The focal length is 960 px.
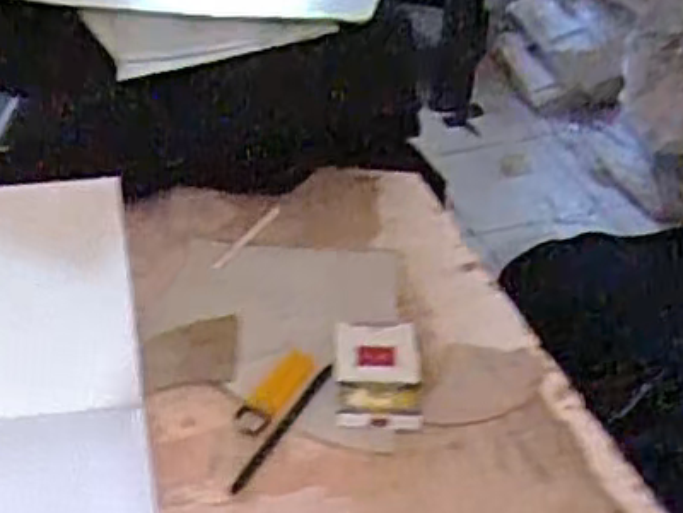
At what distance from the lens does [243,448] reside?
0.67 meters

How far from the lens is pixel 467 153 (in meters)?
2.50

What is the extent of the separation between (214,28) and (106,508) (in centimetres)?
48.1

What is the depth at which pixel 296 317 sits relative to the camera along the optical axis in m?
0.77

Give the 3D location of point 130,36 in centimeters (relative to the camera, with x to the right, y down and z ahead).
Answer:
(-21.2, -21.6, 96.5)

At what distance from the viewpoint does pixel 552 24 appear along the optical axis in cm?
261.8

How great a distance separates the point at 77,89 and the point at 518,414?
0.53 m

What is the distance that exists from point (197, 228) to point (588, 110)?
1.90 metres

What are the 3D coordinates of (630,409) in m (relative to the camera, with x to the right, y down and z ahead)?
(0.501, 0.281, 1.827)

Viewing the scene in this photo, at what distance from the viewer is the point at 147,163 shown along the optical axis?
43.67 inches

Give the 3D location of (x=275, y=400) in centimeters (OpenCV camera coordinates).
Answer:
(-4.9, 10.5, 69.5)

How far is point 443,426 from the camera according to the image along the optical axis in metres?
0.70

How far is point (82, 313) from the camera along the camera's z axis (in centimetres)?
70.8

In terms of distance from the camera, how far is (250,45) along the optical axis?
90.8 cm

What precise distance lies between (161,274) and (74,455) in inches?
8.00

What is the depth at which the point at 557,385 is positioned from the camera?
0.75 meters

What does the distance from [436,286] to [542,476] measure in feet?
0.64
